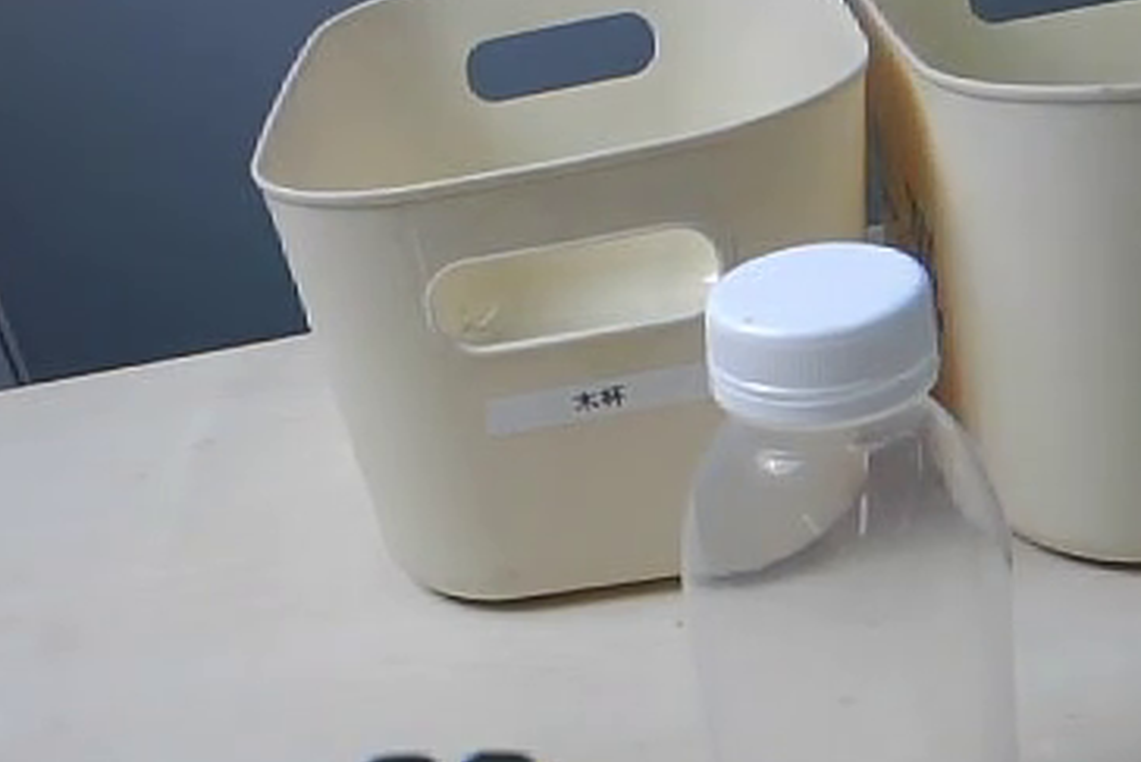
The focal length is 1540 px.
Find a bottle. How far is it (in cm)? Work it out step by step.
Pixel: (847, 628)
Opposite edges: (690, 635), (1009, 616)
Span in the image = √((1009 - 690)² + (635 - 616)²) = 320 px
True span ≈ 6.3 cm
Depth = focal length · true span / span in the image = 1540 · 6.3 / 320 = 30.3 cm
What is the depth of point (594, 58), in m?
0.770
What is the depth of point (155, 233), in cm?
107.4
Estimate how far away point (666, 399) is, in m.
0.462
